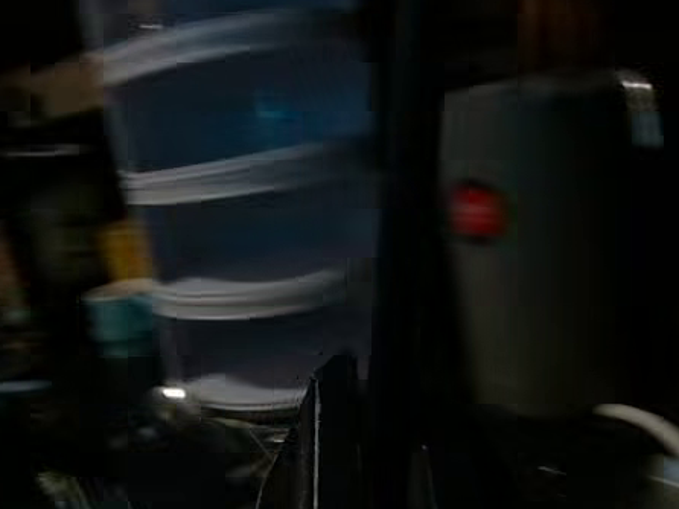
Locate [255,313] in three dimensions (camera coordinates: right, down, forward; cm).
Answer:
(-6.9, 4.7, 49.4)

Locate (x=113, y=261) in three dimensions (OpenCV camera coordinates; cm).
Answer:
(-31.1, 0.8, 83.2)

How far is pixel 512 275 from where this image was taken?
0.42 m

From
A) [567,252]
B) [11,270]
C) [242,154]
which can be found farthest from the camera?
[11,270]

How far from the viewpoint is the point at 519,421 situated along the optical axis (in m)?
0.45

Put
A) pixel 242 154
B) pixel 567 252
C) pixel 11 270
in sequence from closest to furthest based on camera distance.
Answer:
pixel 567 252
pixel 242 154
pixel 11 270

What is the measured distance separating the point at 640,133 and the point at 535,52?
0.23m

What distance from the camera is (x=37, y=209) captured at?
84.2cm

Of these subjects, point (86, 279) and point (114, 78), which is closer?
point (114, 78)

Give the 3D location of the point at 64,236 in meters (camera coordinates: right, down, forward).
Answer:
(-0.392, -0.026, 0.859)

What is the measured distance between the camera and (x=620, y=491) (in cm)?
38.0

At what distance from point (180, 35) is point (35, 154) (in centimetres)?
50.2

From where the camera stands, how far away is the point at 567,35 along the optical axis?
485mm

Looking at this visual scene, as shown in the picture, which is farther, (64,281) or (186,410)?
(64,281)

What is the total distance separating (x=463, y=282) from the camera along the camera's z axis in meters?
0.46

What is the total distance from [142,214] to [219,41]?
6.47 inches

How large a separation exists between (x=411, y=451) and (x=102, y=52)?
0.49 meters

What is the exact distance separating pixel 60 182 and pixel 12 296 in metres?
0.18

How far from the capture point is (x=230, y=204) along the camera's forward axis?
516mm

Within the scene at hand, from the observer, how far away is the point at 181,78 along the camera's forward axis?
473 millimetres

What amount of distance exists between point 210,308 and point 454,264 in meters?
0.20

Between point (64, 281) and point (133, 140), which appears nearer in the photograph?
point (133, 140)

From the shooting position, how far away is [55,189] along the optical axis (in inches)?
33.56
